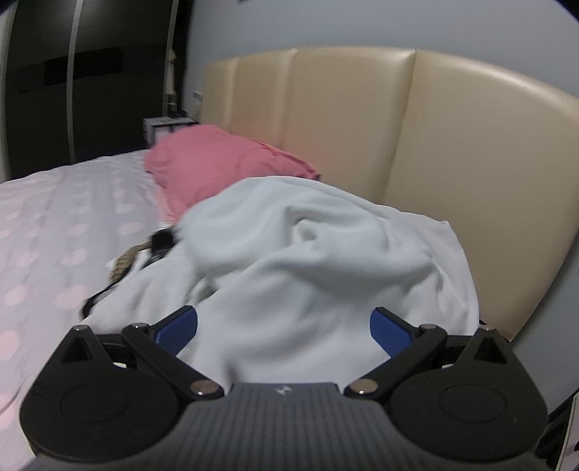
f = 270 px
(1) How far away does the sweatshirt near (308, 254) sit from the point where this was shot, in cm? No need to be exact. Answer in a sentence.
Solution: The distance from the camera to the sweatshirt near (308, 254) is 20 cm.
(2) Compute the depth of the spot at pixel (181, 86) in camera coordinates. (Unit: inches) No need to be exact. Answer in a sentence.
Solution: From the viewpoint of this photo, the spot at pixel (181, 86) is 83 in away.
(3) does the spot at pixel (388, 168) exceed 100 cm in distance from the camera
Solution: No
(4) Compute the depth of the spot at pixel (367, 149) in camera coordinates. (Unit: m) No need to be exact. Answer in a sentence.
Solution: From the viewpoint of this photo, the spot at pixel (367, 149) is 0.66 m away.
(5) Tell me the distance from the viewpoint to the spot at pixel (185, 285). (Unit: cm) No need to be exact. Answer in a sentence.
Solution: The spot at pixel (185, 285) is at a depth of 26 cm.
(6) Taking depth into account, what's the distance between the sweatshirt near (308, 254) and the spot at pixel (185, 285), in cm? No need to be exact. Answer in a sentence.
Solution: From the sweatshirt near (308, 254) to the spot at pixel (185, 285) it is 13 cm.
